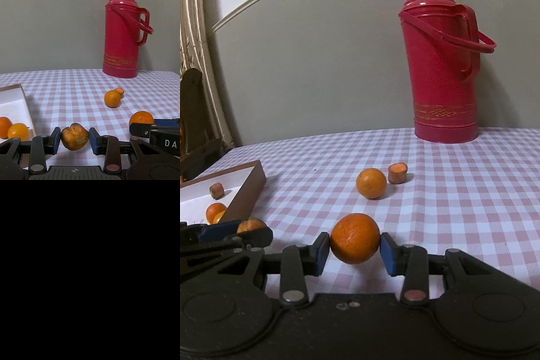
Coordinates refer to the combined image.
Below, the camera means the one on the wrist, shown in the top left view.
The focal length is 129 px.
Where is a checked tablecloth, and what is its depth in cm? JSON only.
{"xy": [66, 87], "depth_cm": 39.0}
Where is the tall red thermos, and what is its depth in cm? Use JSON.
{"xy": [123, 35], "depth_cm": 39.6}
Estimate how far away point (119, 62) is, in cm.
44.9
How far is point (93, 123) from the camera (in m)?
0.244
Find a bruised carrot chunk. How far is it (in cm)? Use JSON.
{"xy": [74, 138], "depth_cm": 13.4}
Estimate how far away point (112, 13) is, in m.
0.376
